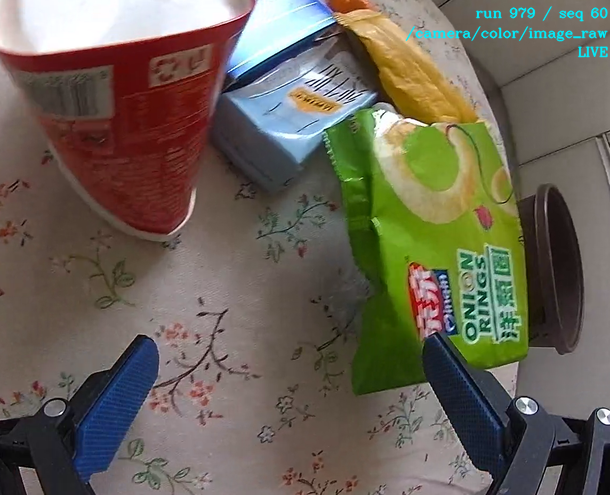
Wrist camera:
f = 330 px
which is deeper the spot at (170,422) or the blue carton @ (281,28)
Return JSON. {"value": "blue carton @ (281,28)"}
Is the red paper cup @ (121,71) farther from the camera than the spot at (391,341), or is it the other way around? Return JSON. {"value": "spot at (391,341)"}
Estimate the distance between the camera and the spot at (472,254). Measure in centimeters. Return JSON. {"value_cm": 14.0}
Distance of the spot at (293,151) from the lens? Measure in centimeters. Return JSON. {"value_cm": 13.9}
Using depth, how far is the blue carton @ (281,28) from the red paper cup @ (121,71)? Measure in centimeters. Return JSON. {"value_cm": 12.5}
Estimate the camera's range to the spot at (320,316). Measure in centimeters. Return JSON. {"value_cm": 17.3}
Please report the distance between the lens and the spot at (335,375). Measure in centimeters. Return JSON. {"value_cm": 17.1}
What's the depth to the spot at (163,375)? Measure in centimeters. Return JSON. {"value_cm": 12.5}
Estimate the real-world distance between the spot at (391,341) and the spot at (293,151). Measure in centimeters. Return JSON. {"value_cm": 8.9}
